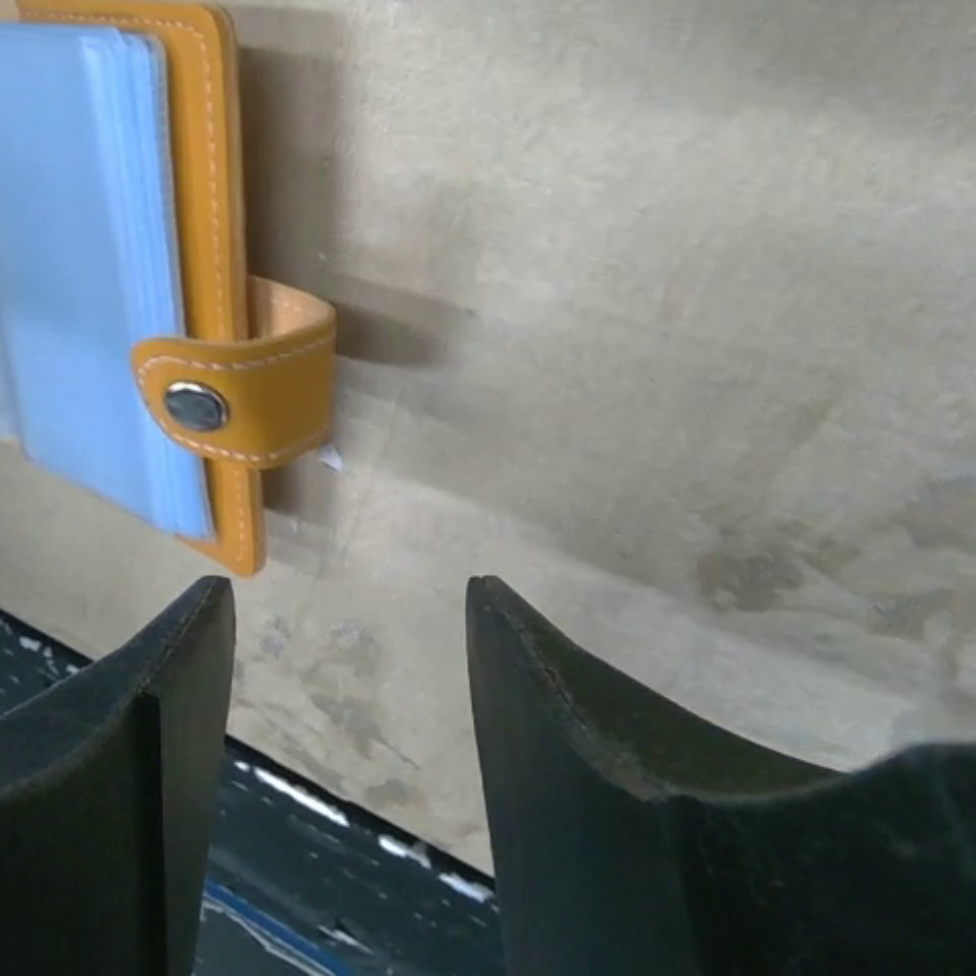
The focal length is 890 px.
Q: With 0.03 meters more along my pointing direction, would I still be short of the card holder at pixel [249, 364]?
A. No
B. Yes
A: A.
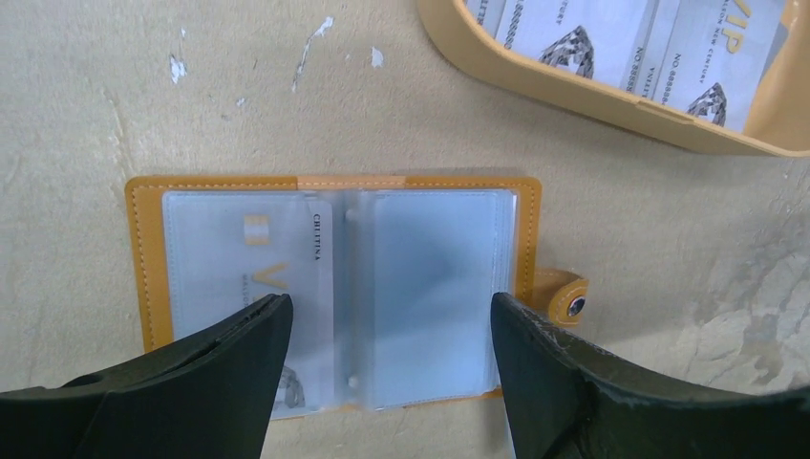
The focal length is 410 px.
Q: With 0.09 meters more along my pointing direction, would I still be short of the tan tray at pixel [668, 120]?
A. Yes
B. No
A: B.
